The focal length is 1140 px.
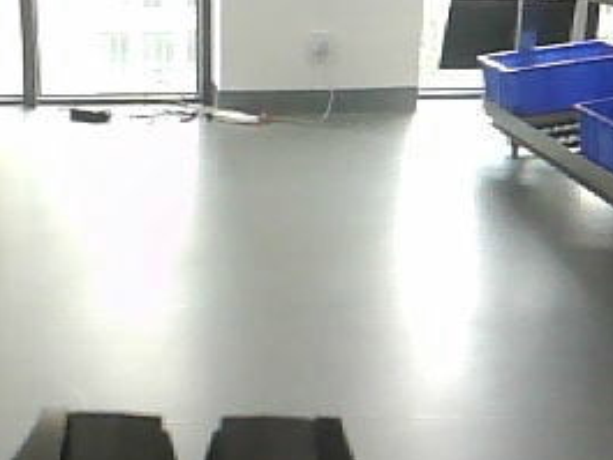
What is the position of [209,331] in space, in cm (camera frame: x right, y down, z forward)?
(-21.9, 23.1, 257.8)

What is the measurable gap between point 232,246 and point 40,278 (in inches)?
23.41

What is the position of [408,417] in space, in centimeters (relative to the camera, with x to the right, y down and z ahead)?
(19.4, 36.4, 226.1)

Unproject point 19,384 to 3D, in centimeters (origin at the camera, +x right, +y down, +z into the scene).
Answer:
(-56.4, 30.7, 220.6)

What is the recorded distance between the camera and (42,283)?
279.9 centimetres

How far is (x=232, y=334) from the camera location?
257.6 centimetres

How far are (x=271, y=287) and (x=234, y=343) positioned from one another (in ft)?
1.299

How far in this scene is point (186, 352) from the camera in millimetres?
2448

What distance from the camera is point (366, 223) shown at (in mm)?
3481

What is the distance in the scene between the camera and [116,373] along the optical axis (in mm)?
2307

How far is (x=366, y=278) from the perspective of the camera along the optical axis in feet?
9.847

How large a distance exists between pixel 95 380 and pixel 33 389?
0.136m

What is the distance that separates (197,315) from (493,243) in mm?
1033

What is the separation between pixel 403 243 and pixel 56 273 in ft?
3.304

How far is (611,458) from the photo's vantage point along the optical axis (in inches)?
85.18

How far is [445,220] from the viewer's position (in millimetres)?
3546

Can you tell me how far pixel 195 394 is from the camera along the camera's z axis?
2.259m
